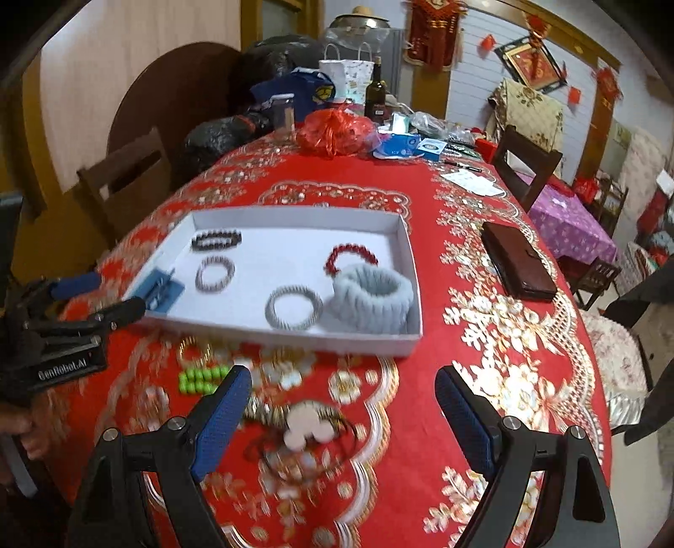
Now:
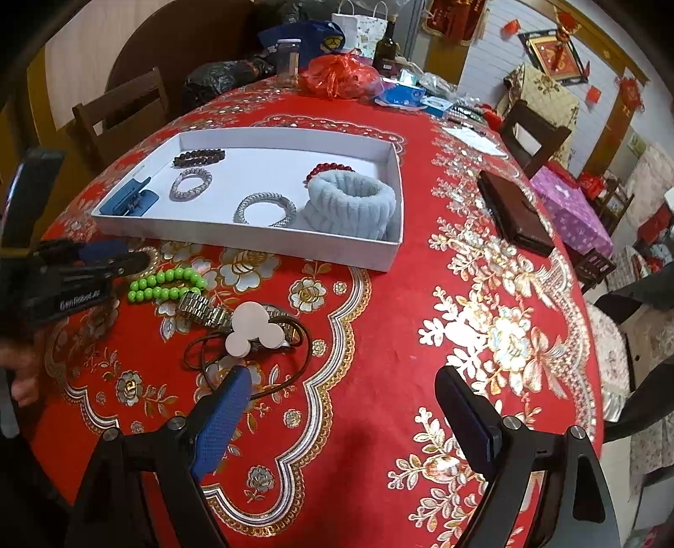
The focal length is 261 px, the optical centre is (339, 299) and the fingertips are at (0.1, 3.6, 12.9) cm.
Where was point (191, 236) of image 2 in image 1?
[229, 336]
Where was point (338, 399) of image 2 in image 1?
[380, 471]
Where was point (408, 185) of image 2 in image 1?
[419, 256]
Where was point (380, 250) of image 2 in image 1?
[404, 343]
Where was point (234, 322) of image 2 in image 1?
[290, 423]
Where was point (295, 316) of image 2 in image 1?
[337, 408]
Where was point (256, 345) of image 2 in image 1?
[311, 440]
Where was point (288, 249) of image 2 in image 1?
[322, 346]
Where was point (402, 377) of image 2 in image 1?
[430, 446]
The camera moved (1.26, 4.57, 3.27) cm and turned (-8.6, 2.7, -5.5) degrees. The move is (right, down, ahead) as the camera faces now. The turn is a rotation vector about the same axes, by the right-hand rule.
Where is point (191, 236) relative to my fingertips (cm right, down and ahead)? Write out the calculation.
In image 1: (229, 336)
Lens distortion: too large to triangulate
Estimated depth ≈ 20.0 cm
Right of the camera ≈ -13.2 cm
Down from the camera ≈ -5.6 cm
From the fingertips = (right, down, depth) - fingertips = (-13.2, -5.6, 20.0) - (0.1, 3.6, 12.9) = (-13.3, -9.2, 7.1) cm
Would the fingertips close on that exact spot? no
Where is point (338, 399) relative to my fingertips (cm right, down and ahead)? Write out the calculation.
In image 1: (380, 471)
Lens distortion: too large to triangulate
Estimated depth ≈ 15.4 cm
Right of the camera ≈ 0.0 cm
Down from the camera ≈ 6.2 cm
From the fingertips = (right, down, depth) - fingertips = (0.0, 6.2, 15.4) - (0.1, 3.6, 12.9) = (-0.1, 2.6, 2.5) cm
Would the fingertips close on that exact spot? no
